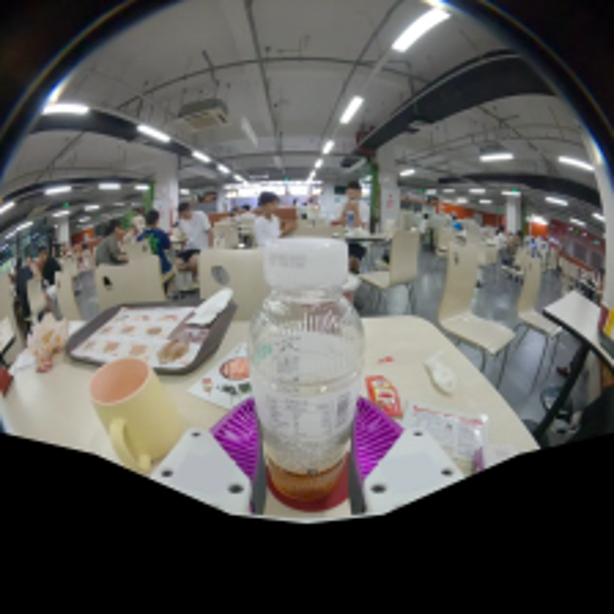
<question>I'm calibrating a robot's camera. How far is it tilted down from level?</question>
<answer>approx. 23 deg</answer>
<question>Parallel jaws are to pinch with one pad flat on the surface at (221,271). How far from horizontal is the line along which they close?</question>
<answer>approx. 14 deg</answer>
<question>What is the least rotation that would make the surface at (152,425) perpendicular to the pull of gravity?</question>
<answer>approx. 83 deg</answer>
